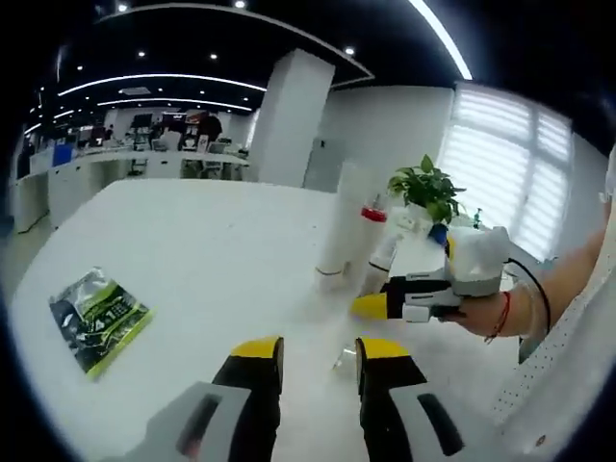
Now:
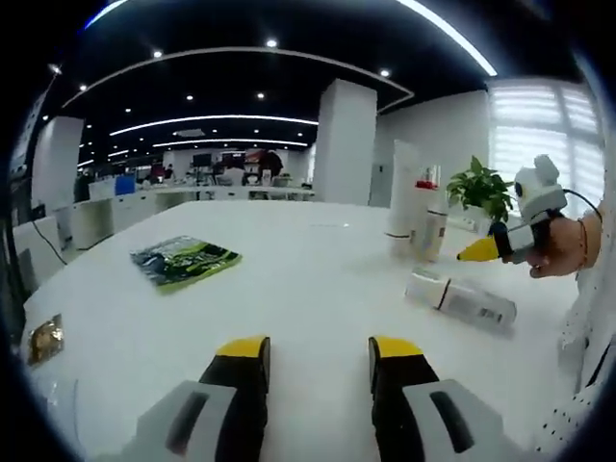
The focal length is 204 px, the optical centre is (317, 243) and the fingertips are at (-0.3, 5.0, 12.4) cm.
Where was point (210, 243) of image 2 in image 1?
[122, 279]
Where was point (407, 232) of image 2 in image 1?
[340, 267]
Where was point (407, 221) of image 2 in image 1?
[341, 256]
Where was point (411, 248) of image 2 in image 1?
[344, 280]
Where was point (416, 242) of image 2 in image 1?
[350, 272]
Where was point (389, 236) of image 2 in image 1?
[320, 272]
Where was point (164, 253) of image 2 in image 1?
[78, 307]
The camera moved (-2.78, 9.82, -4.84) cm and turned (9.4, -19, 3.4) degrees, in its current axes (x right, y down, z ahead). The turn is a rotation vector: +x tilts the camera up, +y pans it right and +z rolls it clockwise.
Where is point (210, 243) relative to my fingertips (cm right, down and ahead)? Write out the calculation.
In image 1: (122, 279)
Lens distortion: too large to triangulate
Depth by eye ≈ 28.6 cm
Right of the camera ≈ -16.6 cm
Down from the camera ≈ -0.1 cm
From the fingertips = (right, down, depth) - fingertips = (-16.6, -0.1, 28.6) - (-0.3, 5.0, 12.4) = (-16.3, -5.1, 16.2) cm
Is that point where the fingertips would close? no
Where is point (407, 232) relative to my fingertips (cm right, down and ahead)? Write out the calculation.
In image 1: (340, 267)
Lens distortion: small
With the camera's turn undone = (340, 267) rotated by (-9.4, 19, -3.4) degrees = (419, 303)
Parallax in y = 303 - 232 = 71 px
Pixels from centre = 303 - 243 = 60 px
Depth = (focal length * move down - pixels from centre * move ahead) / parallax = (204 * 9.82 - 60 * (-4.84)) / 71 = (2003.28 - (-290.4)) / 71 = 2293.68 / 71 = 32.3 cm
Right of the camera ≈ 15.4 cm
Down from the camera ≈ -1.9 cm
From the fingertips = (right, down, depth) - fingertips = (15.4, -1.9, 32.3) - (-0.3, 5.0, 12.4) = (15.7, -6.9, 19.9) cm
Is that point where the fingertips would close? no
